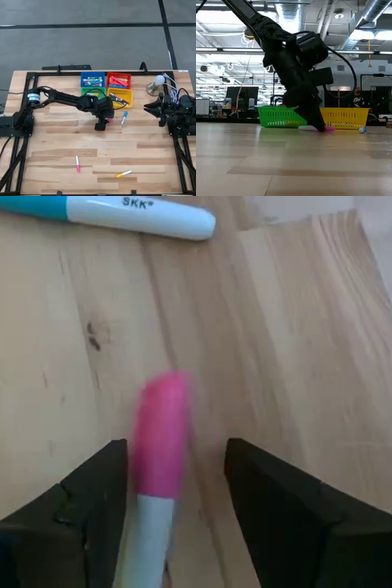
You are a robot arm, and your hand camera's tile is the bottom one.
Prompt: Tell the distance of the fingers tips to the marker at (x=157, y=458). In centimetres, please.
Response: I estimate 0.8 centimetres.

